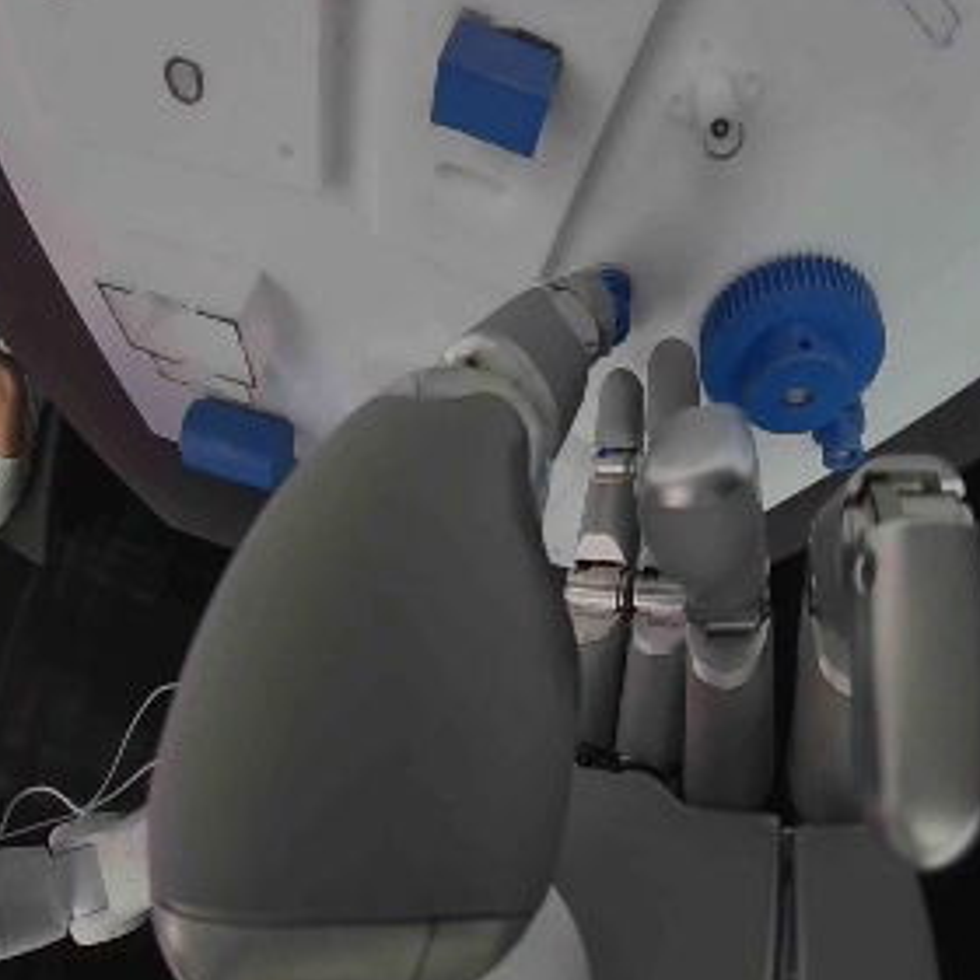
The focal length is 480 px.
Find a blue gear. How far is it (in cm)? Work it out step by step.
Position in the image: (796, 344)
Endpoints: (772, 428), (812, 258)
Size in the image = sqrt((812 - 772)^2 + (428 - 258)^2) = 175 px
Physical size ≈ 4.6 cm
Distance = focal length * physical size / size in the image = 480 * 4.6 / 175 = 12.6 cm
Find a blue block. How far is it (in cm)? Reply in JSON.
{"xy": [491, 85], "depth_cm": 7.5}
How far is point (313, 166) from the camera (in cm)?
11.0
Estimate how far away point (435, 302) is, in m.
0.158
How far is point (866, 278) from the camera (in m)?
0.114
